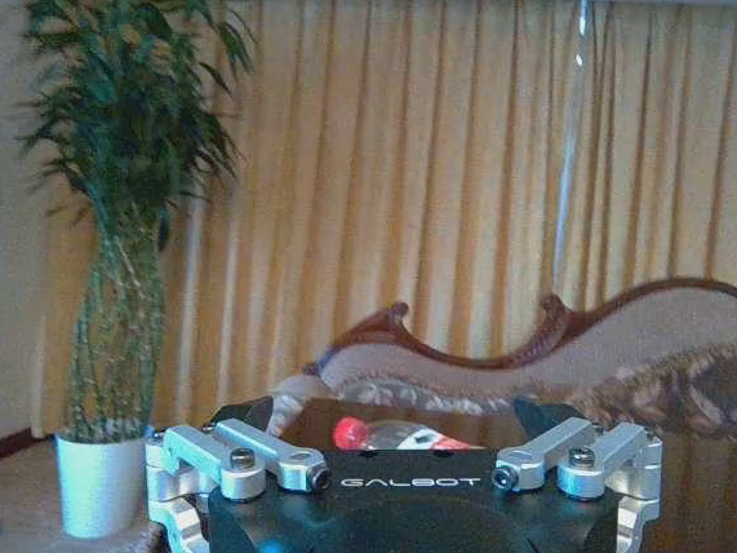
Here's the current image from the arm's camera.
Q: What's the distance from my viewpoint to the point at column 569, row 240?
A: 93 inches
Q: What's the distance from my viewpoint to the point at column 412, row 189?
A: 95 inches
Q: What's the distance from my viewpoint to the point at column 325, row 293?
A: 97 inches
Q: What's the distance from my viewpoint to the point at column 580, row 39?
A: 93 inches
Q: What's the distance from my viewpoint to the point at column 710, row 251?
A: 93 inches
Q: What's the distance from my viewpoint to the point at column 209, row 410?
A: 96 inches
